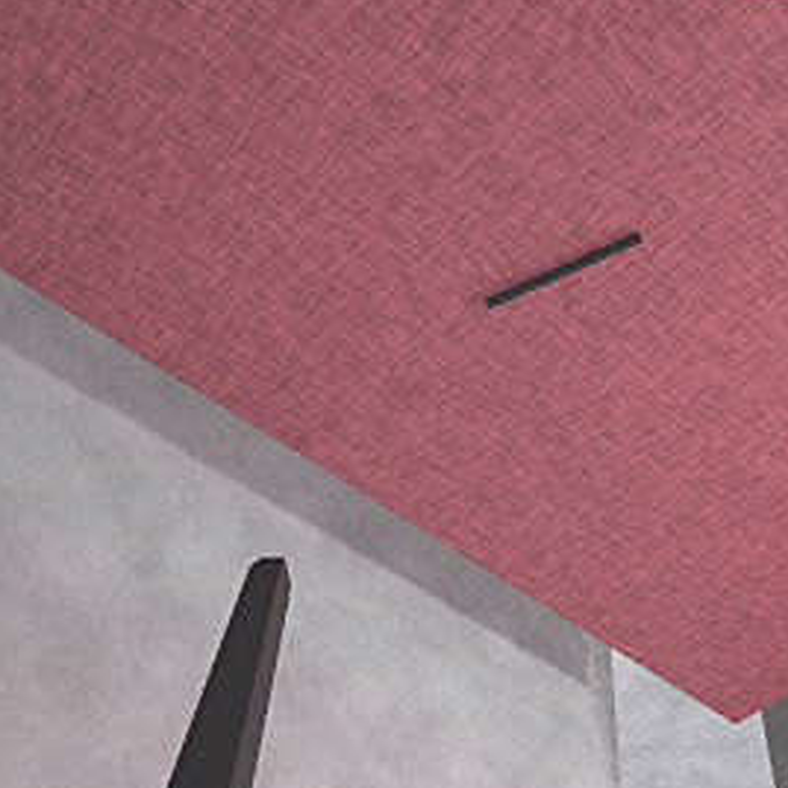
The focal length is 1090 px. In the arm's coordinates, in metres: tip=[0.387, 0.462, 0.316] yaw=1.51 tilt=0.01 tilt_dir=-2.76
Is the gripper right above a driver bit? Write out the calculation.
Driver bit: pixel (563, 269)
Where the gripper would land: above the image
Gap right in the image ≈ 0.002 m
Gap up in the image ≈ -0.203 m
Image right, in the arm's axes = (cos(yaw), sin(yaw)) = (cos(1.51), sin(1.51)) = (0.061, 0.998)
Image up, in the arm's axes = (-sin(yaw), cos(yaw)) = (-0.998, 0.061)
Move = gap right · image right + gap up · image up = 0.002 · (0.061, 0.998) + (-0.203) · (-0.998, 0.061) = (0.203, -0.010) m
New position = tip + move = (0.387, 0.462) + (0.203, -0.010) = (0.590, 0.452) m
Distance to move = √(0.203² + (-0.010)²) = 0.203 m
Lined up (within 0.02 m)? 0.203 ≥ 0.02, so no
